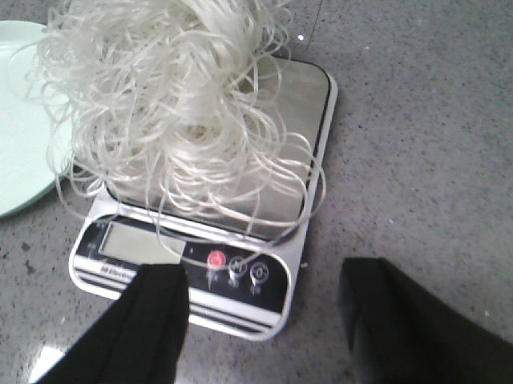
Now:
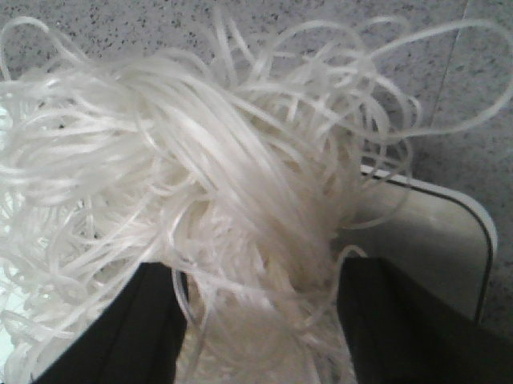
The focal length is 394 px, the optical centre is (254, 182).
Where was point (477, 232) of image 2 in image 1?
[323, 78]
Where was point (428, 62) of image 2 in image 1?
[306, 17]
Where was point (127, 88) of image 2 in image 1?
out of view
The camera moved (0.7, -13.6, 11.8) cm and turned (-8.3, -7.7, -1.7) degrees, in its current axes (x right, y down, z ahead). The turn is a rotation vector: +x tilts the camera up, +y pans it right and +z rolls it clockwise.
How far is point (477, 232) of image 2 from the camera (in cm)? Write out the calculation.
Match in image 1: (323, 78)
Lens distortion: small
Corrected for the turn = (323, 78) rotated by (8.3, 7.7, 1.7) degrees = (389, 12)
Disparity in y = 12 - 232 = -220 px
Pixels from centre = 12 - 182 = -170 px
Depth = (focal length × move down - pixels from centre × move ahead) / disparity = (394 × (-13.6) - (-170) × 11.8) / (-220) = (-5358.4 - (-2006)) / (-220) = -3352.4 / (-220) = 15.2 cm
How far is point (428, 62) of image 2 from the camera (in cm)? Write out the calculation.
Match in image 1: (306, 17)
Lens distortion: small
Corrected for the turn = (306, 17) rotated by (8.3, 7.7, 1.7) degrees = (374, -59)
Disparity in y = -59 - 62 = -121 px
Pixels from centre = -59 - 182 = -241 px
Depth = (focal length × move down - pixels from centre × move ahead) / disparity = (394 × (-13.6) - (-241) × 11.8) / (-121) = (-5358.4 - (-2843.8)) / (-121) = -2514.6 / (-121) = 20.8 cm
